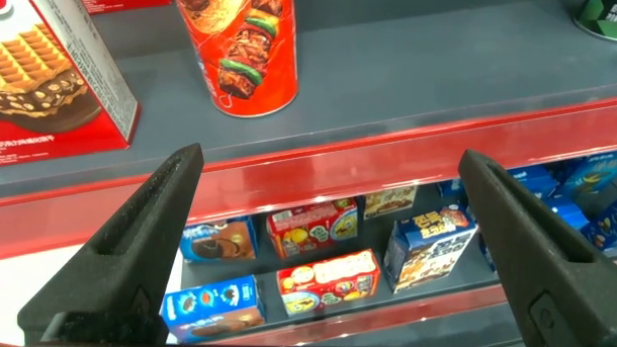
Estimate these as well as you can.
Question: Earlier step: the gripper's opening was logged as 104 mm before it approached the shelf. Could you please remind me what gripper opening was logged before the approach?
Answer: The logged gripper opening was 104 mm.

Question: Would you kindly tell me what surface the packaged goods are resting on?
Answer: They are resting on grey shelves with red front edges.

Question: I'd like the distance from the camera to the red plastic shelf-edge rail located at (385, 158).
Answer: 21.8 centimetres

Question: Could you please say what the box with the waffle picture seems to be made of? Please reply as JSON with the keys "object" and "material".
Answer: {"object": "box with the waffle picture", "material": "cardboard"}

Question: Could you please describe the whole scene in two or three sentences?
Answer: The view looks down on grey shelves with red front edges, framed by two dark gripper fingers. The upper shelf holds a red can with pictures of skewered food and a large box showing waffles, while the lower shelf holds several small blue or red boxes. A bit of green packaging is also visible at the top right.

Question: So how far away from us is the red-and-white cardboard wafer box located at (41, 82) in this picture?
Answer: 17.8 centimetres

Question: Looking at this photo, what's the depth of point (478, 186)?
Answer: 11.1 centimetres

